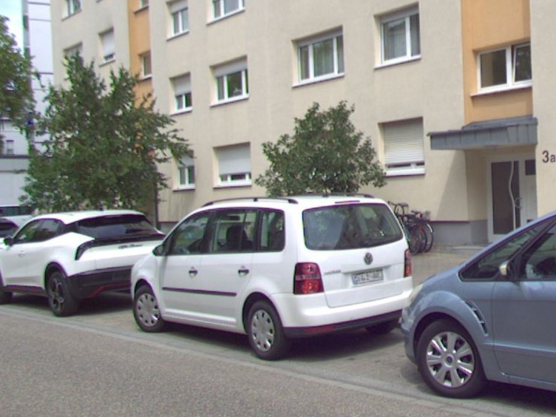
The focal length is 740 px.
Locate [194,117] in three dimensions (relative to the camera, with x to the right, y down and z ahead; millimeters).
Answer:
(-2831, -3174, 27435)

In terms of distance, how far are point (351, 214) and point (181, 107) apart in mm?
20529

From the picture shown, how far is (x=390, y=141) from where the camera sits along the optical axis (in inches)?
750

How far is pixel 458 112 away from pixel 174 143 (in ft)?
40.6

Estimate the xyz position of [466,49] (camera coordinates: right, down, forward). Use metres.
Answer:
(4.34, -3.58, 16.62)

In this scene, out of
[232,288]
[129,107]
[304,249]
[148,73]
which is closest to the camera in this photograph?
[304,249]

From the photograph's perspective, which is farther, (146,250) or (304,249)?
(146,250)

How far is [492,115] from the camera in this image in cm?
1625

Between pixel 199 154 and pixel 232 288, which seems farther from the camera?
pixel 199 154

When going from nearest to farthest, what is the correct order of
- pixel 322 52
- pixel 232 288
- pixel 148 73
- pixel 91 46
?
pixel 232 288, pixel 322 52, pixel 148 73, pixel 91 46

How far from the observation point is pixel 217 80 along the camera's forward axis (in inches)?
1046

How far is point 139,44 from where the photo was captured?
31739mm

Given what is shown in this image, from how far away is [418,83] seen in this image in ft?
58.4

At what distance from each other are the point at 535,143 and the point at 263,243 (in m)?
9.77

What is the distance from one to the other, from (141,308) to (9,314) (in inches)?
95.5

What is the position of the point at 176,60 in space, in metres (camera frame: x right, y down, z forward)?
(-3.57, -5.28, 28.43)

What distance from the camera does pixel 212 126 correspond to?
26398 millimetres

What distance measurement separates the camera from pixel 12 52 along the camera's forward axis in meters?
57.3

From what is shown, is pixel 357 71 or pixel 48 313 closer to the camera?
pixel 48 313

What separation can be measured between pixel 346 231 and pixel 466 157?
32.8 ft

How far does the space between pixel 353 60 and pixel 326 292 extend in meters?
13.5

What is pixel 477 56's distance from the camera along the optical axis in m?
16.8

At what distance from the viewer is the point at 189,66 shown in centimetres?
2756
